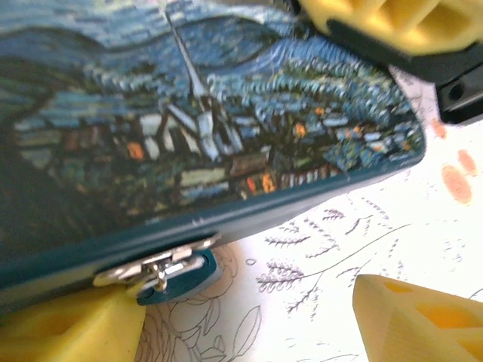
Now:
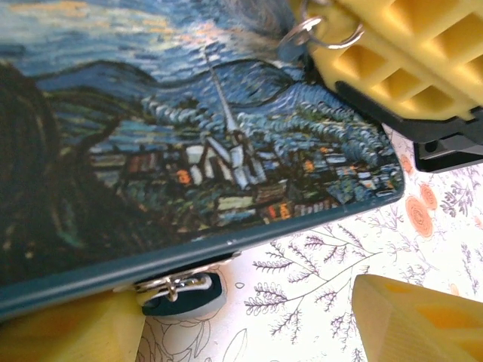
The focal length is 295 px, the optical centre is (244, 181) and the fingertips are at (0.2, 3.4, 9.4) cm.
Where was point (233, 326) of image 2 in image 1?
[245, 304]
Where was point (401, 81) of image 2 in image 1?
[403, 5]
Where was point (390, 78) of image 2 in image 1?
[389, 2]
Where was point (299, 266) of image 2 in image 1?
[317, 240]
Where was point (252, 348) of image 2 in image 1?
[267, 325]
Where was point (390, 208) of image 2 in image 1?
[421, 177]
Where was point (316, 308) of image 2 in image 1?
[338, 283]
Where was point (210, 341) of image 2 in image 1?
[220, 318]
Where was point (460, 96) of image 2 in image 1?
[478, 10]
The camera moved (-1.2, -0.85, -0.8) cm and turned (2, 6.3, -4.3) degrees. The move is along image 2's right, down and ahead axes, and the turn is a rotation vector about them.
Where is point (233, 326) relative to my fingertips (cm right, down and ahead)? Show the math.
Same point in image 1: (245, 304)
Lens distortion: small
Corrected for the turn = (245, 304) rotated by (-2, -6.3, 4.3) degrees = (202, 316)
Parallax in x = 202 - 233 = -31 px
Pixels from centre = 202 - 244 = -42 px
Depth = (focal length × move right - pixels from centre × move ahead) / parallax = (295 × (-1.2) - (-42) × (-0.8)) / (-31) = (-354 - 33.6) / (-31) = -387.6 / (-31) = 12.5 cm
Right of the camera = (x - centre x) × depth / focal length = (233 - 244) × 12.5 / 295 = -0.5 cm
Down from the camera = (y - centre y) × depth / focal length = (326 - 181) × 12.5 / 295 = 6.1 cm
From the fingertips = (right, down, depth) - fingertips = (-0.5, 6.1, 12.5) - (0.2, 3.4, 9.4) = (-0.7, 2.7, 3.1) cm
Between the fingers? no
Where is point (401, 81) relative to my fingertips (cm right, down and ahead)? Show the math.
Same point in image 1: (403, 5)
Lens distortion: small
Corrected for the turn = (403, 5) rotated by (-2, -6.3, 4.3) degrees = (372, 38)
Parallax in y = 38 - 81 = -43 px
Pixels from centre = 38 - 181 = -143 px
Depth = (focal length × move down - pixels from centre × move ahead) / parallax = (295 × (-0.85) - (-143) × (-0.8)) / (-43) = (-250.75 - 114.4) / (-43) = -365.15 / (-43) = 8.5 cm
Right of the camera = (x - centre x) × depth / focal length = (401 - 244) × 8.5 / 295 = 4.5 cm
Down from the camera = (y - centre y) × depth / focal length = (81 - 181) × 8.5 / 295 = -2.9 cm
From the fingertips = (right, down, depth) - fingertips = (4.5, -2.9, 8.5) - (0.2, 3.4, 9.4) = (4.3, -6.3, -0.9) cm
Between the fingers? no
